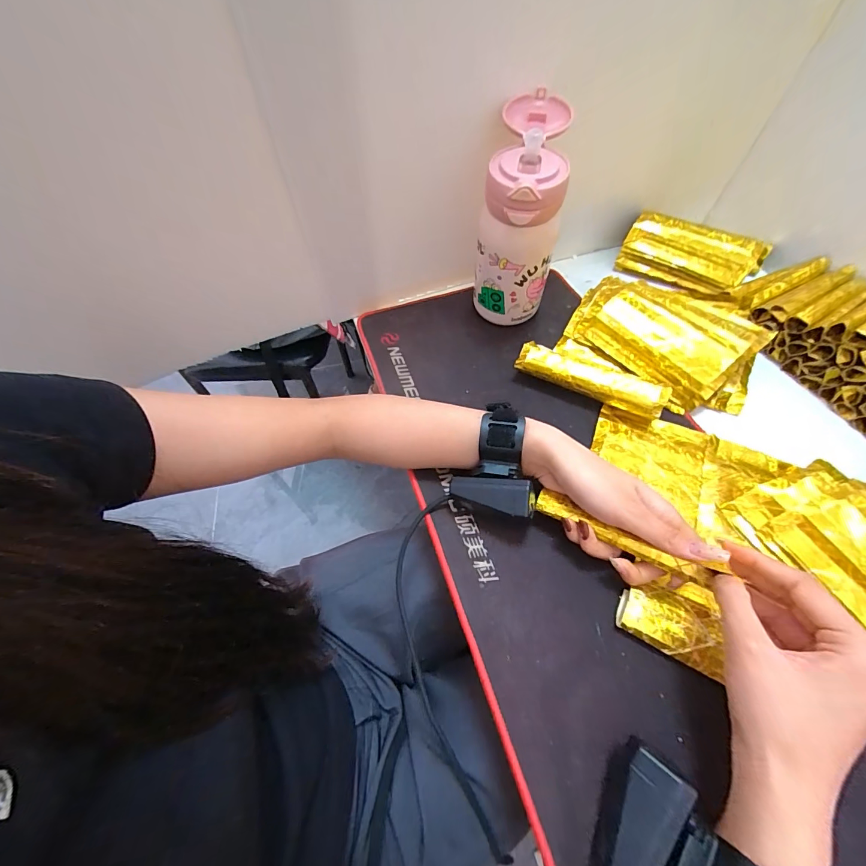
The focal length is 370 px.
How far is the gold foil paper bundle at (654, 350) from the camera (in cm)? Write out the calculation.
Opposite edges: (583, 296), (746, 395)
Real size ~ 21.1 cm
Size in the image = sqrt((746 - 583)**2 + (395 - 296)**2) = 191 px
Distance from the camera = focal length * real size / size in the image = 370 * 21.1 / 191 = 40.9 cm
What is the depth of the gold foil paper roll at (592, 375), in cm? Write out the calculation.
Opposite edges: (521, 349), (666, 405)
Real size ~ 16.5 cm
Size in the image = sqrt((666 - 521)**2 + (405 - 349)**2) = 155 px
Distance from the camera = focal length * real size / size in the image = 370 * 16.5 / 155 = 39.4 cm
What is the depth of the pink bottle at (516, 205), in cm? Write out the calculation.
Opposite edges: (546, 88), (496, 325)
Real size ~ 27.3 cm
Size in the image = sqrt((546 - 496)**2 + (325 - 88)**2) = 242 px
Distance from the camera = focal length * real size / size in the image = 370 * 27.3 / 242 = 41.7 cm
